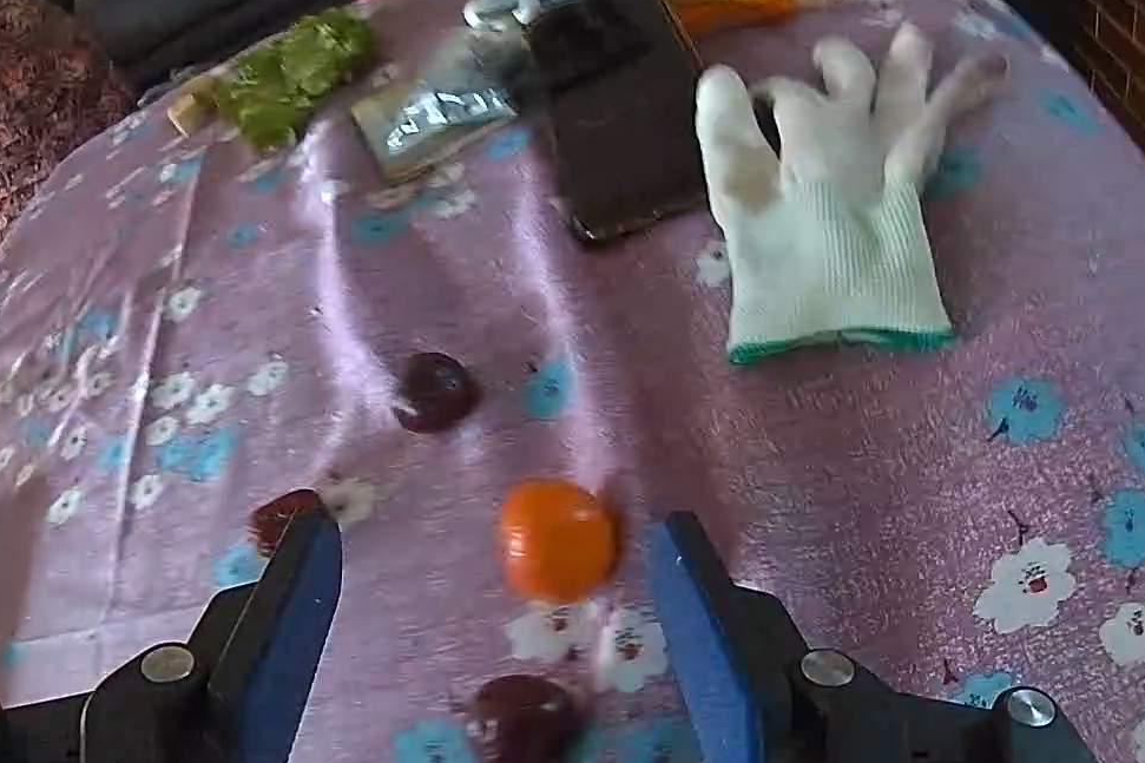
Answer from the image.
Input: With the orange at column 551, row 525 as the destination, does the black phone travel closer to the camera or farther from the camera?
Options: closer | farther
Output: closer
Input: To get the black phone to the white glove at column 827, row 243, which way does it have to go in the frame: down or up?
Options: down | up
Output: down
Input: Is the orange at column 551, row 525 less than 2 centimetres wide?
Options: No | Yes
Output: No
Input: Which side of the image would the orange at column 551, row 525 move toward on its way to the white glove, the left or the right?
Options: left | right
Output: right
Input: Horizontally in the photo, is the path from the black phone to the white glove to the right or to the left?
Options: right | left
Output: right
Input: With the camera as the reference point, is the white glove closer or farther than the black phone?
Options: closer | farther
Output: closer
